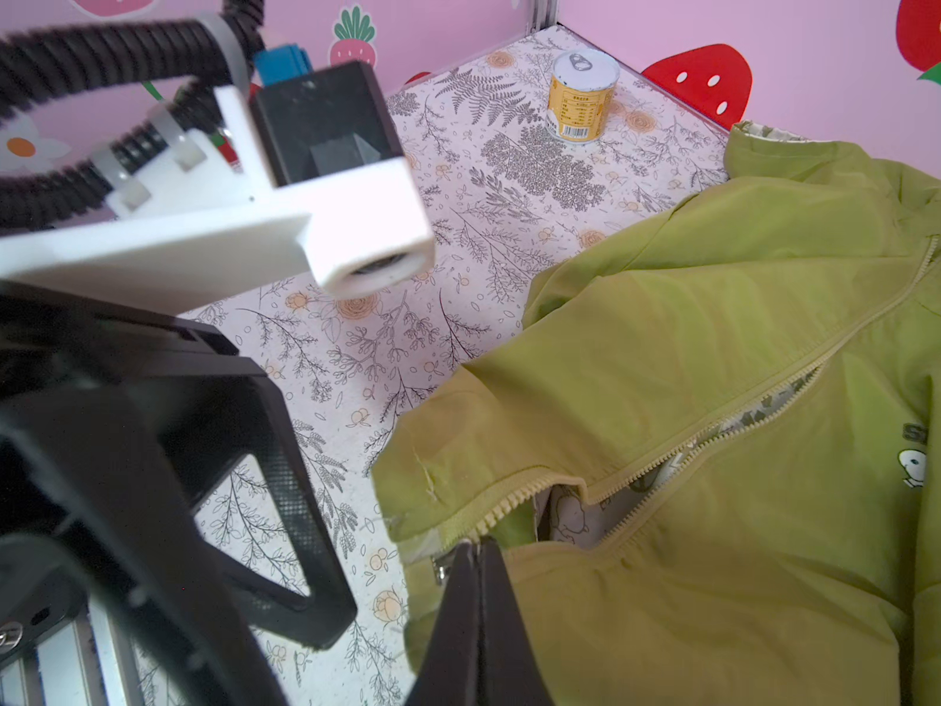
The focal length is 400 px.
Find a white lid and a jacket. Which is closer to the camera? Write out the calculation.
White lid: pixel (586, 69), depth ≈ 44.0 cm
Jacket: pixel (828, 565), depth ≈ 26.0 cm
Compare the depths: 26.0 < 44.0
Closer: jacket
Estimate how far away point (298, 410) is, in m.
0.319
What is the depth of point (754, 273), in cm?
29.4
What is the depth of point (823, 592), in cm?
24.7
